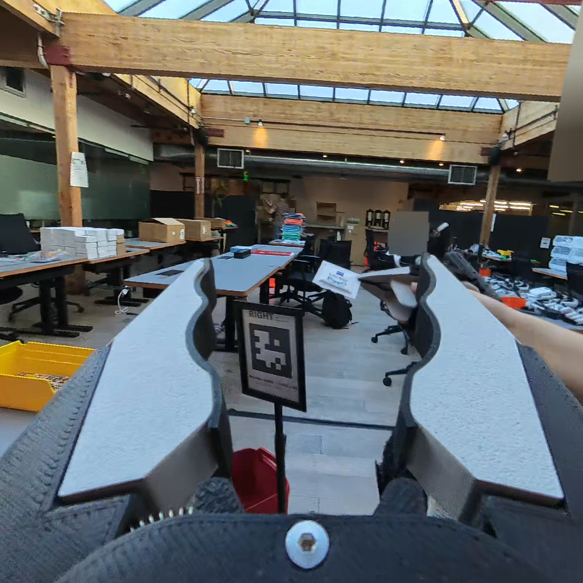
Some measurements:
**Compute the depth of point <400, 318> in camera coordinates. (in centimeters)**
roughly 44.9cm

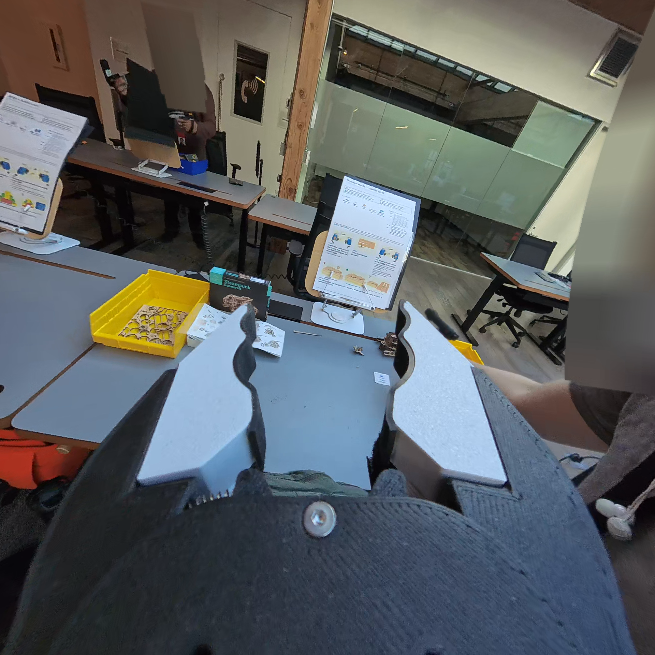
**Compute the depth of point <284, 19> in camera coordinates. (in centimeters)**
roughly 356.2cm

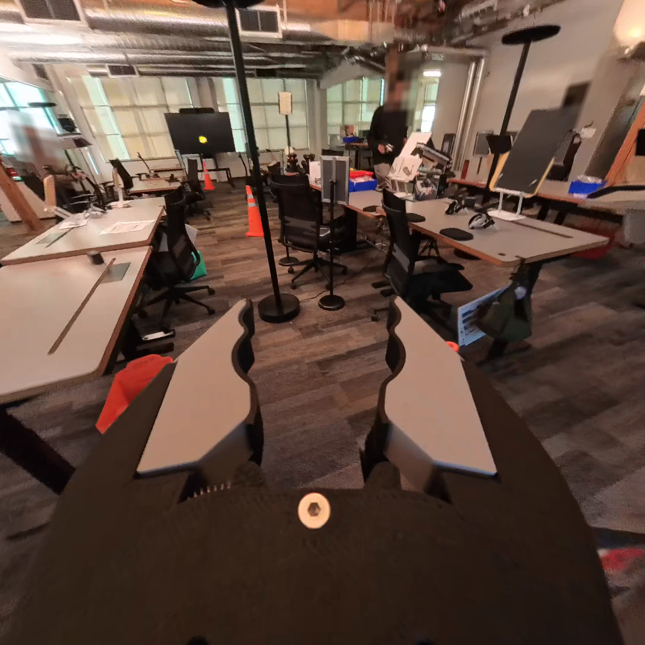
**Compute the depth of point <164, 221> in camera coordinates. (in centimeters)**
roughly 249.8cm

